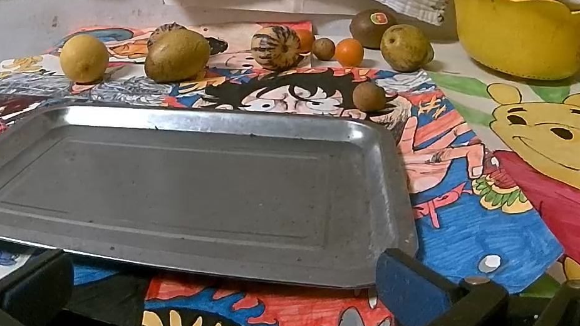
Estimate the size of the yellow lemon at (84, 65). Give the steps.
Actual span: about 6.1 cm
Edge pixels: (84, 32), (84, 86)
Apparent span = 86 - 32 = 54 px
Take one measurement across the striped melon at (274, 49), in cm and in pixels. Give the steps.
Actual span: about 5.5 cm
Edge pixels: (251, 52), (300, 46)
Apparent span = sqrt((300 - 251)^2 + (52 - 46)^2) = 49 px
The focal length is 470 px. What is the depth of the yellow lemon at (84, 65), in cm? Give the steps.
Depth = focal length * actual span / apparent span = 470 * 6.1 / 54 = 53.1 cm
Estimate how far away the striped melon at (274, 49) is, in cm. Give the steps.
Depth = focal length * actual span / apparent span = 470 * 5.5 / 49 = 52.8 cm
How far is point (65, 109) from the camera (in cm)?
41.9
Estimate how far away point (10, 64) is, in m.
0.550
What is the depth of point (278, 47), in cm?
49.9
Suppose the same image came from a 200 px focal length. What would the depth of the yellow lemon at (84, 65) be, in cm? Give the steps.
Depth = focal length * actual span / apparent span = 200 * 6.1 / 54 = 22.6 cm
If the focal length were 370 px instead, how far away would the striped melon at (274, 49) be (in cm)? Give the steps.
Depth = focal length * actual span / apparent span = 370 * 5.5 / 49 = 41.5 cm
